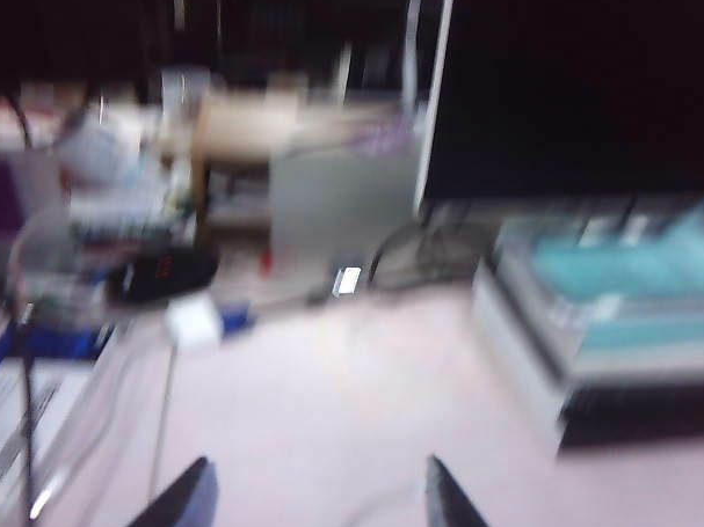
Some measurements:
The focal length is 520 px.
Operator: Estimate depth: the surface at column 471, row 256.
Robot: 64.4 centimeters
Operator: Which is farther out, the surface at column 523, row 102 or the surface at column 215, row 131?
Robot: the surface at column 215, row 131
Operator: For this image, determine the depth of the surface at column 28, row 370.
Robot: 44.2 centimeters
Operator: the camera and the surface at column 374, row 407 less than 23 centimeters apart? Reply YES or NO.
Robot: NO
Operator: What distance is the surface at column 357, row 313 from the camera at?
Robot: 58.7 centimeters
